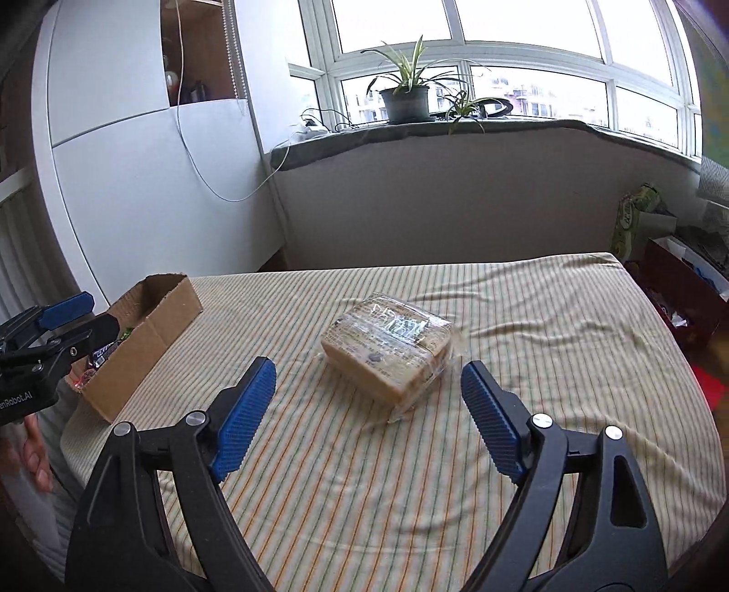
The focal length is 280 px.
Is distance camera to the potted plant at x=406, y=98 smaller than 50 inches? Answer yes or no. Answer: yes
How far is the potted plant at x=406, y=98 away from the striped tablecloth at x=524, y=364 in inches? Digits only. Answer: 29.0
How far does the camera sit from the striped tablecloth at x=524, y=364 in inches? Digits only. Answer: 8.6
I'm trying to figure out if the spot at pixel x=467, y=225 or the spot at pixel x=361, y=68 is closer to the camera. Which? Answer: spot at pixel x=467, y=225
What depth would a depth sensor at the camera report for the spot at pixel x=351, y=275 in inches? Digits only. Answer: 15.8
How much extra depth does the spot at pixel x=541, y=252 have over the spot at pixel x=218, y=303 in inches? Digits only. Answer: 11.9
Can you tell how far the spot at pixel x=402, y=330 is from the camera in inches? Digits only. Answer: 9.2
